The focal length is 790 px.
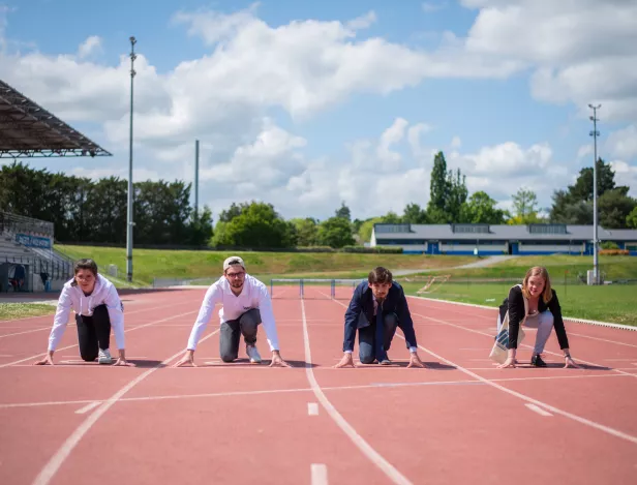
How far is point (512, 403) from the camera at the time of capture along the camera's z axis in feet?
25.8

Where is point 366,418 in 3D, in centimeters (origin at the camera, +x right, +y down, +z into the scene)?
(43, 157, 700)

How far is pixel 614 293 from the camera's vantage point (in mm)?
42812

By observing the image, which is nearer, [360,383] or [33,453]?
[33,453]

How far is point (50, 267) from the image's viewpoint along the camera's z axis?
161ft

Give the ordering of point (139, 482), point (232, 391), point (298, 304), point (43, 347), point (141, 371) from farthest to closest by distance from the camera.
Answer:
point (298, 304) > point (43, 347) > point (141, 371) > point (232, 391) > point (139, 482)

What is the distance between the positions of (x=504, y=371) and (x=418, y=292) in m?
38.3

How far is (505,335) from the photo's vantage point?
10914 millimetres

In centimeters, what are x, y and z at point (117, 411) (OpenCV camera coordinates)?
(-186, 156, 728)

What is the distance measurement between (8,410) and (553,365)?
750 cm

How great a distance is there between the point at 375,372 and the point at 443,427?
3.59 meters

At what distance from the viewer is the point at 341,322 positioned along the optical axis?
72.3 feet

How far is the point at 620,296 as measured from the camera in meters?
38.4

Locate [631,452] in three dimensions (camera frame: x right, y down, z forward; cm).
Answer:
(227, 153, 571)

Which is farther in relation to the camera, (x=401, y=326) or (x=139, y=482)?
(x=401, y=326)

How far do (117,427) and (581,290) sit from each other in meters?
46.3

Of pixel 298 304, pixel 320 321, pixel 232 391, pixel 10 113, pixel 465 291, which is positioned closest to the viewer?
pixel 232 391

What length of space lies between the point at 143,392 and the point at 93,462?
10.3 ft

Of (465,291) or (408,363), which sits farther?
(465,291)

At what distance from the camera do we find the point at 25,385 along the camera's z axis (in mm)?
8953

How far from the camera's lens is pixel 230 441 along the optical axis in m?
6.00

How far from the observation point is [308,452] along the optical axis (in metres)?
5.64

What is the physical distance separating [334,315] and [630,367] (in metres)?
14.4
